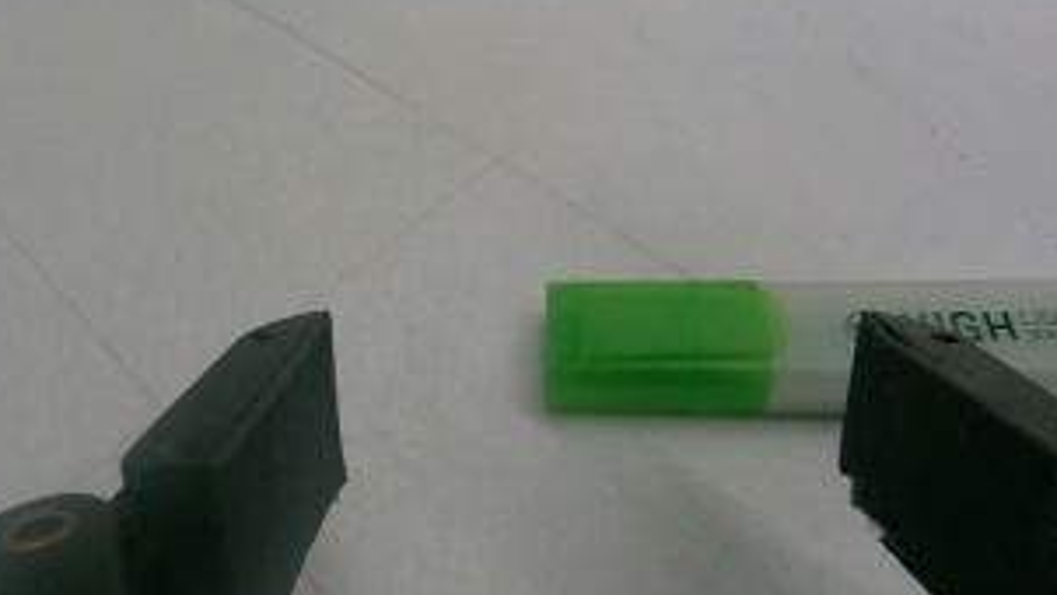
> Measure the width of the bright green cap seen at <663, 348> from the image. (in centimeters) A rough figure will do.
I'd put it at 2 cm.
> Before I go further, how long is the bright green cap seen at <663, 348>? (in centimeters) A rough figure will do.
It's about 4 cm long.
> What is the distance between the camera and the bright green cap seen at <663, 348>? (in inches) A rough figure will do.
Looks like 5 in.
